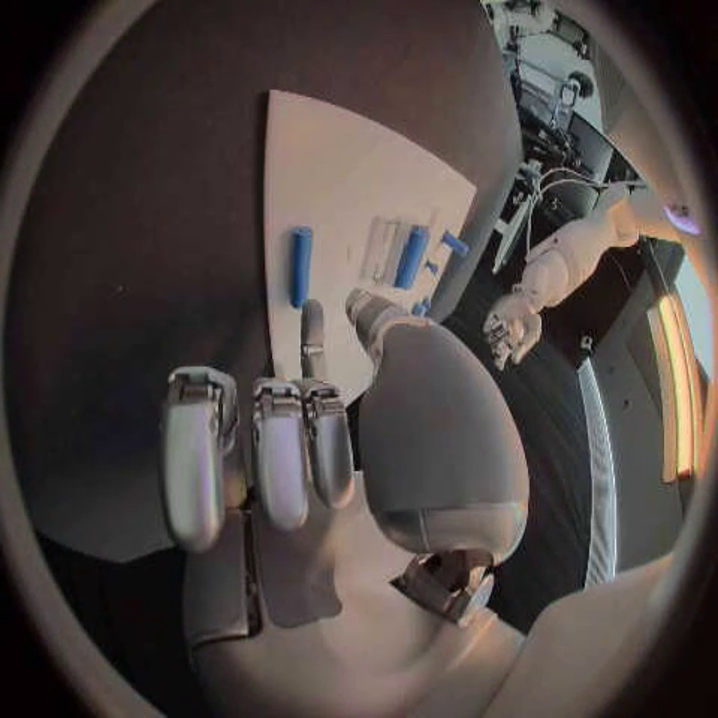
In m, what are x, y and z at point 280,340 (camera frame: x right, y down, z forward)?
(-0.069, -0.013, 0.179)

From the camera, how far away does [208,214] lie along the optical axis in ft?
0.276

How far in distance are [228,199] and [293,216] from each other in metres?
0.046

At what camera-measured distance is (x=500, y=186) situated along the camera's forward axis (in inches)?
15.41

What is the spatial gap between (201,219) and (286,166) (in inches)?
2.22

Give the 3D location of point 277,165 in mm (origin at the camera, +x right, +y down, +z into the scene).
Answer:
(-46, -92, 94)

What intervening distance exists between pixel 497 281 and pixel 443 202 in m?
2.028

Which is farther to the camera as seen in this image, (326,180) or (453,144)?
(453,144)

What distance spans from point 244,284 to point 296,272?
38 millimetres

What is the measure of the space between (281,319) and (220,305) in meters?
0.056

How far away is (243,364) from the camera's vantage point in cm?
16.3

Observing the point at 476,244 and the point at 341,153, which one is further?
the point at 476,244

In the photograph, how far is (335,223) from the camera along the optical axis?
5.93 inches

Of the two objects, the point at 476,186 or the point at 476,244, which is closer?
the point at 476,186

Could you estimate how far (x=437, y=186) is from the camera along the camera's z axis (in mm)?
213

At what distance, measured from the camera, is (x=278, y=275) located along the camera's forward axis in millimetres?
141

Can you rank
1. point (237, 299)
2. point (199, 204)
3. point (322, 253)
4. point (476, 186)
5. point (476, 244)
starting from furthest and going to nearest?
1. point (476, 244)
2. point (476, 186)
3. point (322, 253)
4. point (237, 299)
5. point (199, 204)

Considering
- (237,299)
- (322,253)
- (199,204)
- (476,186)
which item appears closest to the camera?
(199,204)

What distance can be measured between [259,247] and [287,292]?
41 millimetres

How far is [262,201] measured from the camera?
0.103 m

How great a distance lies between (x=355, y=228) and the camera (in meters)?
0.168

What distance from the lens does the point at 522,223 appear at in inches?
45.67

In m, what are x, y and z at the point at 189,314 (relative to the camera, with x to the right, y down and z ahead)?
(-0.108, -0.022, 0.105)
